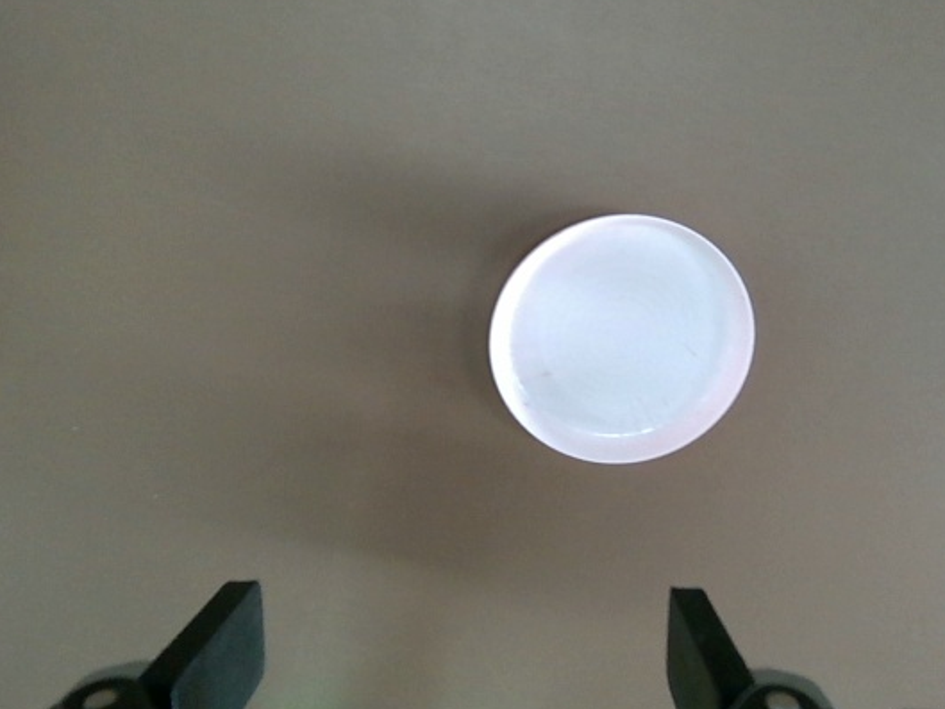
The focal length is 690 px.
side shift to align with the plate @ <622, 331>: 0.090 metres to the right
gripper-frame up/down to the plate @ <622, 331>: 0.035 metres up
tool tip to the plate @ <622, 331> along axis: 0.342 metres
